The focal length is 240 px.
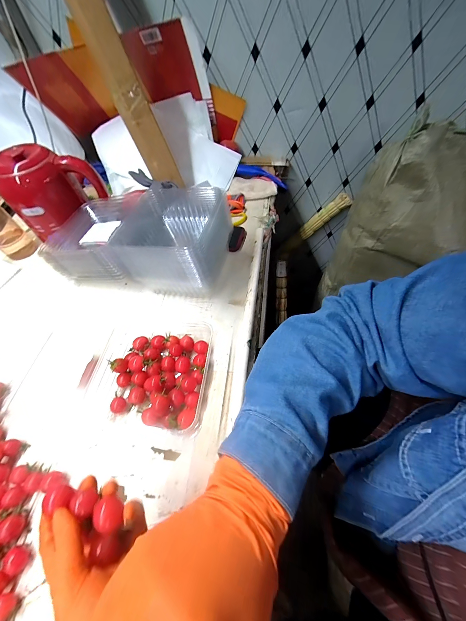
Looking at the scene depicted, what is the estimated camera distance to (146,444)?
35.6 centimetres

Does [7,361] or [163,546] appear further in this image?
[7,361]

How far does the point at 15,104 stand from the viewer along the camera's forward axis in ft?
2.268

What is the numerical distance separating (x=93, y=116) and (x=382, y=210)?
31.99 inches

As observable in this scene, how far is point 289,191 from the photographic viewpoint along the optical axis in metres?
0.799

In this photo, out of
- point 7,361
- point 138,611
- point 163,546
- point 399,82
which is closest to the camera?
point 138,611

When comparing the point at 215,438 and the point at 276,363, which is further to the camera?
the point at 215,438

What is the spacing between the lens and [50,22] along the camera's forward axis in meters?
0.598

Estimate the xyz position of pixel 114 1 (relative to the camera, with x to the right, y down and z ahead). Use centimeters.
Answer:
(-27.6, -71.8, 56.8)

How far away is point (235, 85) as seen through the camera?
722 mm

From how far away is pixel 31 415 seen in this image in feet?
1.290

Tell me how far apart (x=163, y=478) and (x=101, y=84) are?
2.747 feet

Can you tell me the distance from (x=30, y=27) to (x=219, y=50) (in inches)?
18.42

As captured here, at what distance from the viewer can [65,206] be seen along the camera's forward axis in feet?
1.863

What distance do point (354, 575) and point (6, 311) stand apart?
0.729 m

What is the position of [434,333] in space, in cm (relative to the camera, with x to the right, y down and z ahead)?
(15.7, 1.8, 19.0)

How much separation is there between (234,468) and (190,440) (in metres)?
0.200

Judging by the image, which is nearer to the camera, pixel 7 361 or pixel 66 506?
pixel 66 506

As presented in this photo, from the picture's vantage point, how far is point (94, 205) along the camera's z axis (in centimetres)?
56.6

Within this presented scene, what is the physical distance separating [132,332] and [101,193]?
0.347 metres

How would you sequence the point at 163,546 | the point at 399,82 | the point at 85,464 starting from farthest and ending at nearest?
the point at 399,82, the point at 85,464, the point at 163,546

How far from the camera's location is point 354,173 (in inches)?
28.64

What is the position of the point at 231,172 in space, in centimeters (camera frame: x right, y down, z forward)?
(-0.5, -39.7, 70.2)
